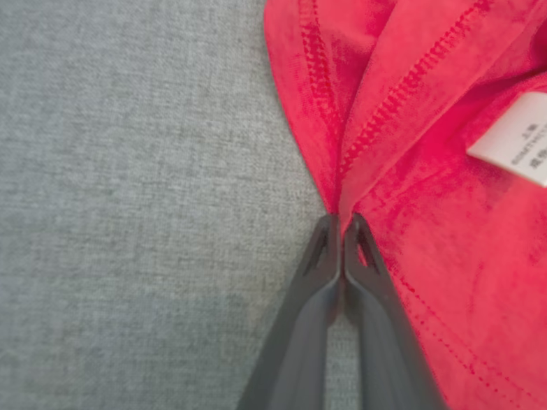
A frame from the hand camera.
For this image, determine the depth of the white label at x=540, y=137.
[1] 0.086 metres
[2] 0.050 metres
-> 1
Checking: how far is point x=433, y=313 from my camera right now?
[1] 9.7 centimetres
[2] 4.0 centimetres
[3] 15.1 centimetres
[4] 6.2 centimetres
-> 1
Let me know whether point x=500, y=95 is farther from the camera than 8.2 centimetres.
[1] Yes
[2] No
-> 1
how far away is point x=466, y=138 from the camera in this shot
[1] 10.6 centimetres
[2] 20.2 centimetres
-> 1
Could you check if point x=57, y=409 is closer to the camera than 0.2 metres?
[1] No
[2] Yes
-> 2
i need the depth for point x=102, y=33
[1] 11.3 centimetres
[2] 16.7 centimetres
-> 1
